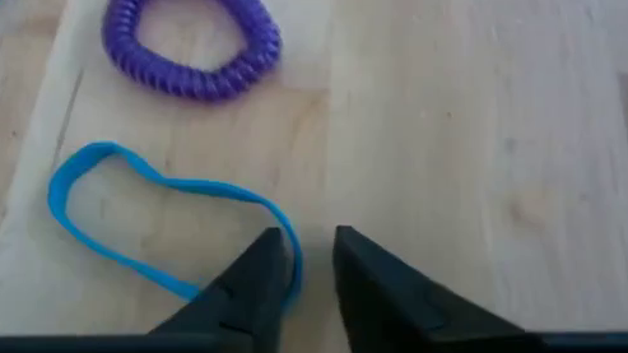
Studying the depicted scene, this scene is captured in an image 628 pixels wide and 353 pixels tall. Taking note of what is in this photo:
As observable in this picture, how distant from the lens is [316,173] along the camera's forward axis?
114mm

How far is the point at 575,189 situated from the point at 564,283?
2.6 centimetres

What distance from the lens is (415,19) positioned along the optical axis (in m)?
0.132

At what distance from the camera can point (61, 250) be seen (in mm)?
103

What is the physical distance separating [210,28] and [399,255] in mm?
87

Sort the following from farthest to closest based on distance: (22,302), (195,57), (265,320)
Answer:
1. (195,57)
2. (22,302)
3. (265,320)

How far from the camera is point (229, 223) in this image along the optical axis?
10.8 centimetres

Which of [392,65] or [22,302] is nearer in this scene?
[22,302]

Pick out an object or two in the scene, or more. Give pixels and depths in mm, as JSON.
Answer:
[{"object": "purple coil", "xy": [191, 37], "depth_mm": 125}]

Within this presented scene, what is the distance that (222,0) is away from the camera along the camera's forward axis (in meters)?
0.128

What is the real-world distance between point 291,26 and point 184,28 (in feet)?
0.109

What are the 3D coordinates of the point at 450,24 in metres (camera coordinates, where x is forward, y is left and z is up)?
(0.132, -0.042, 0.047)

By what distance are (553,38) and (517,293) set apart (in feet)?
0.256

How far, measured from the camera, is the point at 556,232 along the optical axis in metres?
0.115

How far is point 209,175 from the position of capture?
11.1 centimetres

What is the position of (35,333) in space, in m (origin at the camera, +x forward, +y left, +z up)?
(0.097, 0.070, -0.039)

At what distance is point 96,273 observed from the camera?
0.102 meters

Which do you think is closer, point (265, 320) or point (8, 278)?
point (265, 320)
